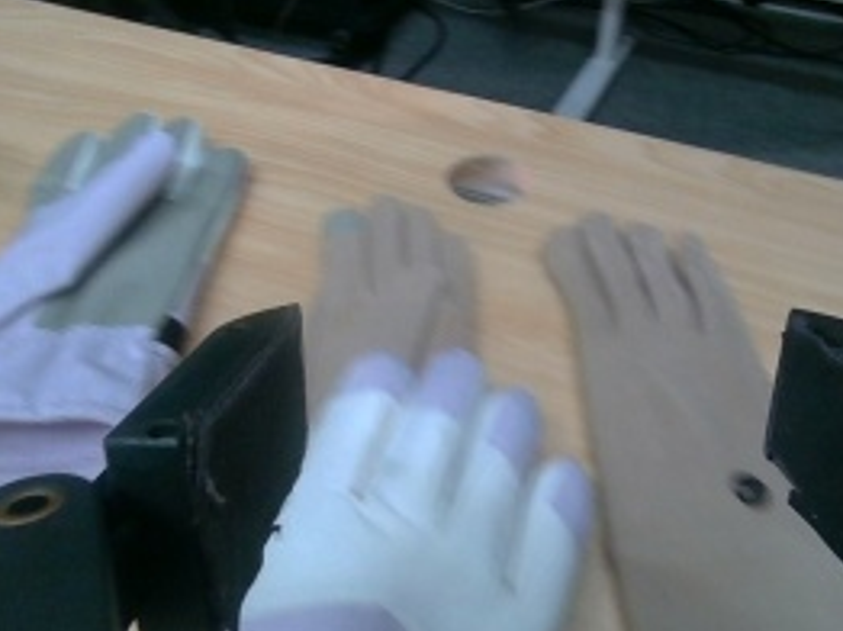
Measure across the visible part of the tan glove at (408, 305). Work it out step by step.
Physical size ≈ 7.9 cm
Endpoints: (316, 305), (474, 305)
Size in the image = 474 − 316 = 158 px
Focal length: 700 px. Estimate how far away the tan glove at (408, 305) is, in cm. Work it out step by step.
Distance = focal length × physical size / size in the image = 700 × 7.9 / 158 = 35.0 cm
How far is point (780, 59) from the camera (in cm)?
177.7
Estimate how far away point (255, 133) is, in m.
0.46
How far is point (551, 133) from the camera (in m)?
0.46
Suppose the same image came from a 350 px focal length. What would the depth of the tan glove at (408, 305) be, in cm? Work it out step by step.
Distance = focal length × physical size / size in the image = 350 × 7.9 / 158 = 17.5 cm
